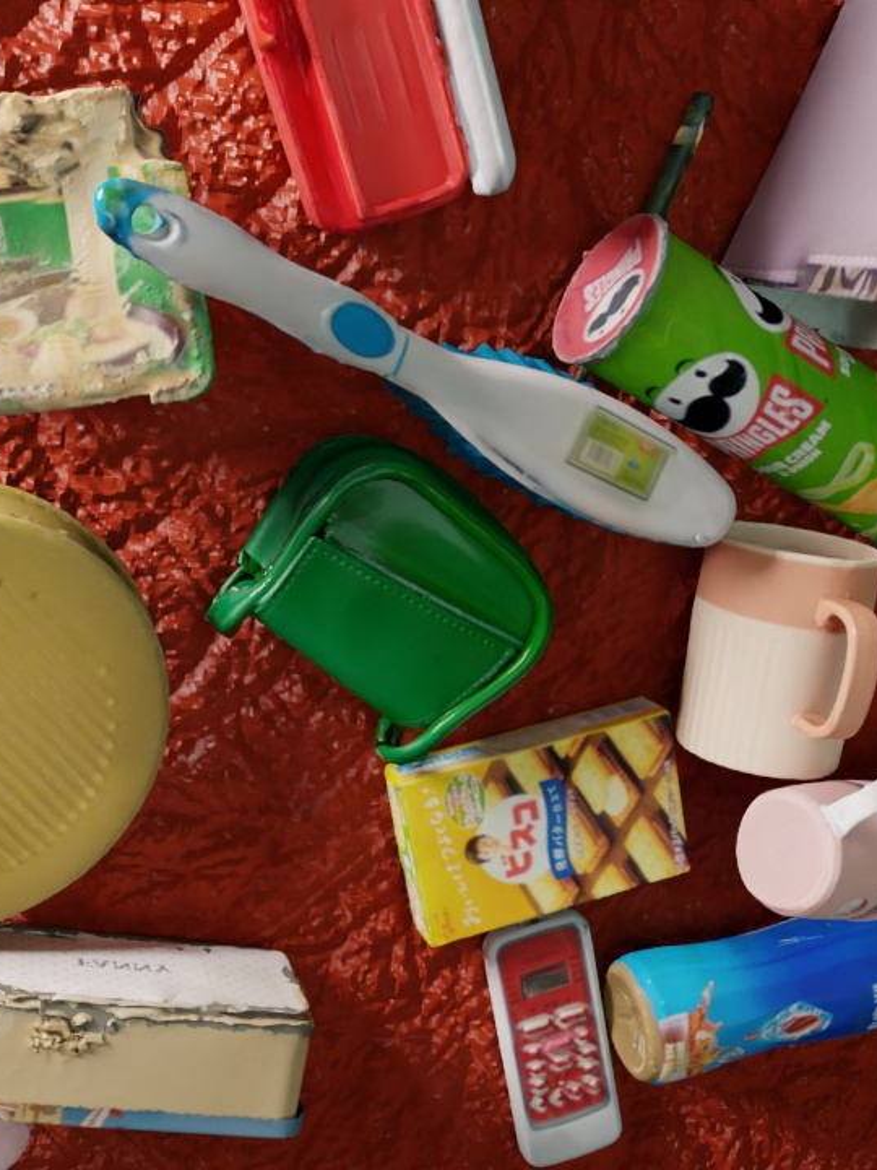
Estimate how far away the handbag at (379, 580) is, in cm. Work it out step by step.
Edges: (271, 499), (512, 687)
Physical size parallel to the image plane ~ 13.7 cm
Apparent size = sqrt((512 - 271)**2 + (687 - 499)**2) = 306 px
Focal length ~ 1490 px
Depth = focal length * physical size / apparent size = 1490 * 13.7 / 306 = 66.7 cm
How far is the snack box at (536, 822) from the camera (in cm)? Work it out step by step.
Edges: (400, 860), (680, 785)
Physical size parallel to the image plane ~ 14.1 cm
Apparent size = sqrt((680 - 400)**2 + (860 - 785)**2) = 290 px
Depth = focal length * physical size / apparent size = 1490 * 14.1 / 290 = 72.4 cm
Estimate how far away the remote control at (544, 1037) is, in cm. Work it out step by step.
Edges: (533, 922), (575, 1158)
Physical size parallel to the image plane ~ 12.2 cm
Apparent size = sqrt((575 - 533)**2 + (1158 - 922)**2) = 240 px
Depth = focal length * physical size / apparent size = 1490 * 12.2 / 240 = 75.7 cm
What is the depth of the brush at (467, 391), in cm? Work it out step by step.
Edges: (95, 209), (730, 525)
Physical size parallel to the image plane ~ 28.4 cm
Apparent size = sqrt((730 - 95)**2 + (525 - 209)**2) = 709 px
Depth = focal length * physical size / apparent size = 1490 * 28.4 / 709 = 59.7 cm
